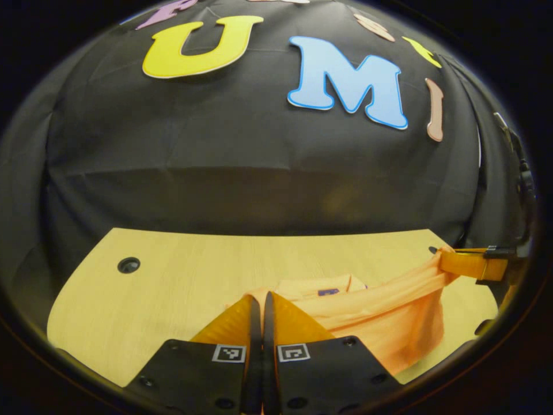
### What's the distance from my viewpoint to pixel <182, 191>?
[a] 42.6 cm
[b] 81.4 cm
a

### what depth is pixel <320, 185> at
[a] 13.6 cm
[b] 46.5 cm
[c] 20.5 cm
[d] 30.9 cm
b

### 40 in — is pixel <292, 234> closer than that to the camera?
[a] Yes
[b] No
a

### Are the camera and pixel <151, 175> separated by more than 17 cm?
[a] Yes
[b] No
a

